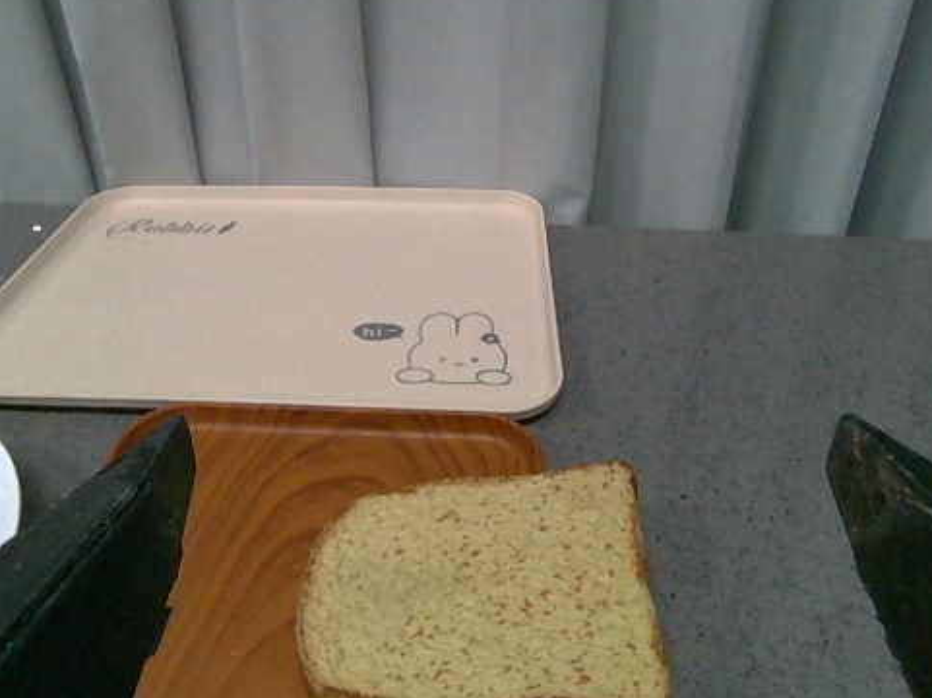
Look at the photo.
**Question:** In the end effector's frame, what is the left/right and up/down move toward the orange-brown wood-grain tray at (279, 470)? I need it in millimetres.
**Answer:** Left by 88 millimetres; down by 223 millimetres

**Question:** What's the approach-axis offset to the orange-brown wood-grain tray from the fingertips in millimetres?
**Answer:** 214 millimetres

